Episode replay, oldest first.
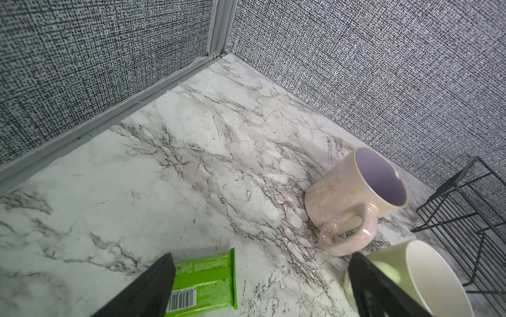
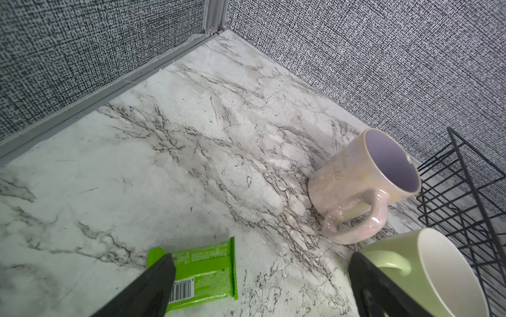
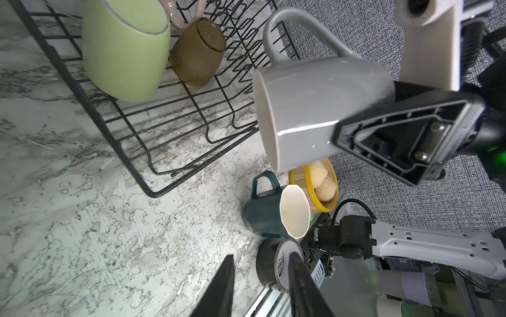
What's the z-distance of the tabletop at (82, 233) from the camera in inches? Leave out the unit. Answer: 7.8
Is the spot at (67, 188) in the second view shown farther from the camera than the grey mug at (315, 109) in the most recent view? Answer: Yes
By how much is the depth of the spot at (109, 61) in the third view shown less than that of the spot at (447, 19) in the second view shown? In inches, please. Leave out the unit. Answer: 7.1
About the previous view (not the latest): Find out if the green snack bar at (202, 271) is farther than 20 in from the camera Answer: No
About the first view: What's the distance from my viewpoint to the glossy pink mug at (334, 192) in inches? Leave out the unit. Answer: 9.5
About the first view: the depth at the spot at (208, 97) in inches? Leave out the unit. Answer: 13.9
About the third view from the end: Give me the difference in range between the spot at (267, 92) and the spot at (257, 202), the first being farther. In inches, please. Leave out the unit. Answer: 7.2
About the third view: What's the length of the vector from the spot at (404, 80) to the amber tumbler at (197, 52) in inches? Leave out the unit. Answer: 10.2
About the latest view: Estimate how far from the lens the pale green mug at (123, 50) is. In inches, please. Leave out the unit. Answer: 6.9
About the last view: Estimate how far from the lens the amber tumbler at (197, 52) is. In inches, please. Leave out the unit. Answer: 10.3
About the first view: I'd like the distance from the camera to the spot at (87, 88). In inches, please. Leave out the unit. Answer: 10.3
